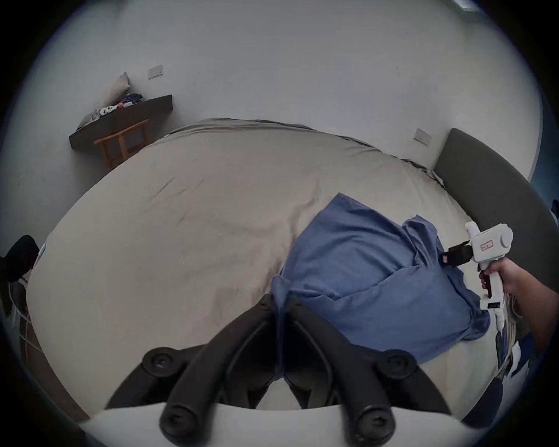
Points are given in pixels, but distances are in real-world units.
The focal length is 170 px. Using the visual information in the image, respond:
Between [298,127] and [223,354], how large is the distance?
3.948 feet

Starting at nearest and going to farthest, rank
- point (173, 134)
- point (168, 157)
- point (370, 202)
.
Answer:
point (370, 202)
point (168, 157)
point (173, 134)

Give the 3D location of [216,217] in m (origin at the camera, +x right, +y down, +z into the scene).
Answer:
(-0.130, -0.014, 0.326)

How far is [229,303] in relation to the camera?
0.212m

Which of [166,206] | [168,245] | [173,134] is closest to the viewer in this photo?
[168,245]

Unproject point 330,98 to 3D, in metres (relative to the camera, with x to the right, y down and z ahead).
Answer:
(0.328, -0.822, 0.849)

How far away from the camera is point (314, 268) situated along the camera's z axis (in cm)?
26.3

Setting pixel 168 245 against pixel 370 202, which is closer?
pixel 168 245

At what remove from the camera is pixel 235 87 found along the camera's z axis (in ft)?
2.767

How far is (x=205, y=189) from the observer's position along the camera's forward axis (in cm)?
38.7

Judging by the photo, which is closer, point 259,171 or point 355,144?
point 259,171

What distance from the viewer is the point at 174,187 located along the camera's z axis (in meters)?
0.382

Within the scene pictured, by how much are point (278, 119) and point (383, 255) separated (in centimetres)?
108.2

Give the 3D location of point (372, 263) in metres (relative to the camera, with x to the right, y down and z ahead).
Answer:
(0.174, 0.073, 0.273)

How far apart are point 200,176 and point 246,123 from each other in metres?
0.695

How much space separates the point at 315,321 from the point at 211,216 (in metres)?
0.306

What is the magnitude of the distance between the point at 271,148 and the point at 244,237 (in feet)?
1.564

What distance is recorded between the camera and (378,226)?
13.57 inches

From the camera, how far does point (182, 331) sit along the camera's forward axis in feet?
0.553

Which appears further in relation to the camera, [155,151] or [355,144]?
[355,144]

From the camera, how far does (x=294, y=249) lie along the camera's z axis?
0.288m

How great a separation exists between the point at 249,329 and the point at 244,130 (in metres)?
0.946

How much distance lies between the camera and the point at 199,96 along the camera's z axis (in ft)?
2.897
